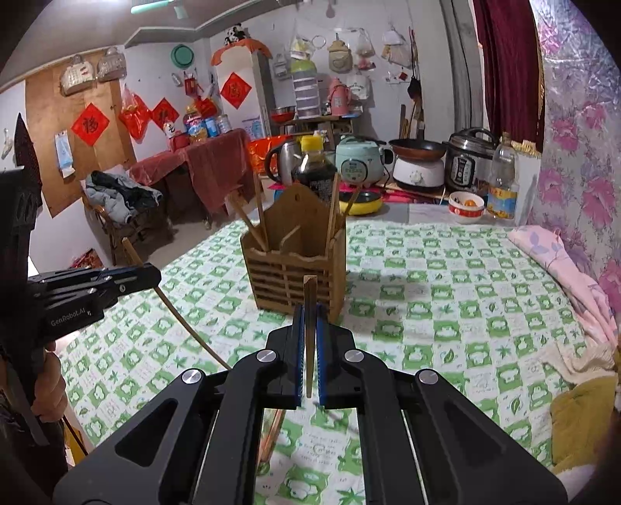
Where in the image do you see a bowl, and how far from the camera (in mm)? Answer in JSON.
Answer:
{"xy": [466, 204], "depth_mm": 635}

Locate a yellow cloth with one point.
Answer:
[575, 420]

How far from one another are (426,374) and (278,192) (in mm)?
1173

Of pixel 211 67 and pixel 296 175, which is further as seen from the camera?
pixel 211 67

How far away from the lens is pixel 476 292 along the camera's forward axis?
36.0 cm

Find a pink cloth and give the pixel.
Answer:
[563,264]

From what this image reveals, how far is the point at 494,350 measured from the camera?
9.71 inches

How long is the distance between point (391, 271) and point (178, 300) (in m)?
0.44

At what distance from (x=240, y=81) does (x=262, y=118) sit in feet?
1.71

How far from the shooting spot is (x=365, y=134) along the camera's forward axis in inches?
90.15

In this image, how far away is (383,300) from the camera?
39.0cm

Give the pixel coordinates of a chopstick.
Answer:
(310,295)

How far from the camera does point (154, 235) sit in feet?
6.80

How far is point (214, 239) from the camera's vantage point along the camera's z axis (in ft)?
2.30

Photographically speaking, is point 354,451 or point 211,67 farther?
point 211,67

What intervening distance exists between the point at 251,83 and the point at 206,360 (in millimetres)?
2588

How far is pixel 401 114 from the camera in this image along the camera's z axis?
2.01 metres

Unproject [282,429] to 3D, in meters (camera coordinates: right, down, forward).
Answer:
(-0.032, 0.204, 0.210)

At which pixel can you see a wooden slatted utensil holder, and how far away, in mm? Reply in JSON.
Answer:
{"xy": [271, 280], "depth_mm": 358}

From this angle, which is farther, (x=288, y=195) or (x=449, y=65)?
(x=449, y=65)

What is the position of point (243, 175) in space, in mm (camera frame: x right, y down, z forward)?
(-659, -715, 2193)

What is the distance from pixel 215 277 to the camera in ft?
1.64
